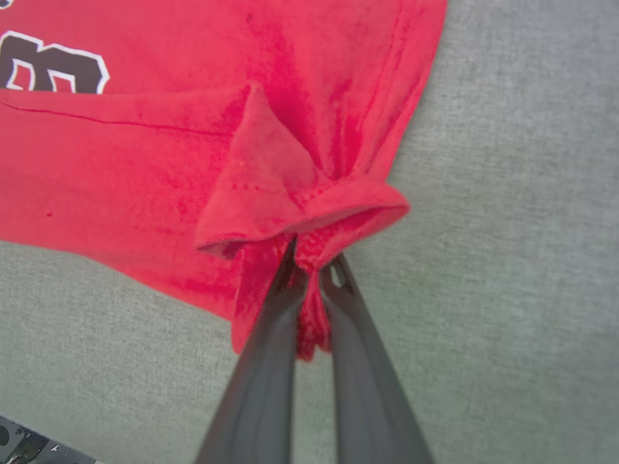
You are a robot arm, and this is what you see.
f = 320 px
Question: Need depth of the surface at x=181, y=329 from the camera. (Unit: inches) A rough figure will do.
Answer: 5 inches.

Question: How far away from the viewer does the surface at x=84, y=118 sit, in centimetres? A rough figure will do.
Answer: 14 centimetres.

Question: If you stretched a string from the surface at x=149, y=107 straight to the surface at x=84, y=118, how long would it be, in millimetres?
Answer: 35 millimetres.

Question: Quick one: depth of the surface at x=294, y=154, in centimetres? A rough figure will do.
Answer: 12 centimetres.

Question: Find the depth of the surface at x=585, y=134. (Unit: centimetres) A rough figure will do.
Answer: 11 centimetres.

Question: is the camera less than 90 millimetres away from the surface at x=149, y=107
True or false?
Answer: False.

